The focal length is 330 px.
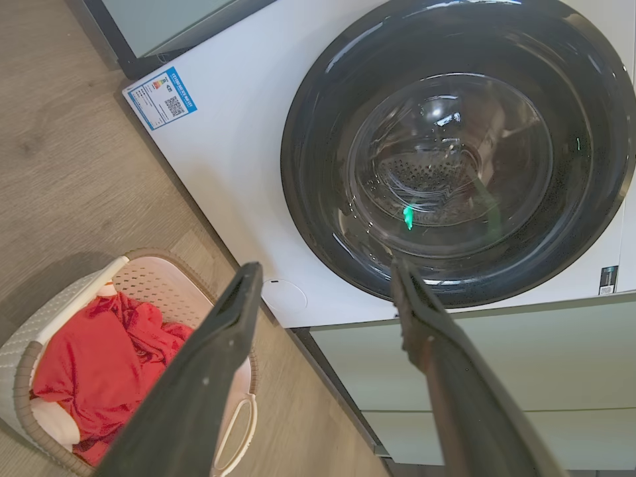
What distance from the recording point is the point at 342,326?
30.97 inches

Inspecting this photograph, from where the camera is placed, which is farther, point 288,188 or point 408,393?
point 408,393

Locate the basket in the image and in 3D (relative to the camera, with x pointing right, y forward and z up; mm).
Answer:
(12,360), at (-276, 297, -111)

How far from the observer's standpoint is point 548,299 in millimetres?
566

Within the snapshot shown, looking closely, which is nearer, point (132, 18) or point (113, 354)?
point (113, 354)

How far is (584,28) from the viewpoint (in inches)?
11.88

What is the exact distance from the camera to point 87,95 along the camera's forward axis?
51.9cm

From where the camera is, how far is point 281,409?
81.0 centimetres

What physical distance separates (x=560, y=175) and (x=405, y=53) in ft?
0.88

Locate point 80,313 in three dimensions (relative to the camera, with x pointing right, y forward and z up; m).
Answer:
(-0.282, 0.397, -0.090)

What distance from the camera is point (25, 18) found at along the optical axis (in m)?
0.45

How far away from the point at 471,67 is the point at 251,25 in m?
0.29

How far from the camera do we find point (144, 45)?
49.1cm

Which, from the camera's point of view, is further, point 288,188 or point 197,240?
point 197,240

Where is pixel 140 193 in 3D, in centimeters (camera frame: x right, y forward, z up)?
(-30.6, 57.3, 7.9)

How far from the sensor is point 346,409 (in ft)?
3.61

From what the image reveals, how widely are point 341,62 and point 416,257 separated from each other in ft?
1.09

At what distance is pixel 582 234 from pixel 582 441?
80.1 cm
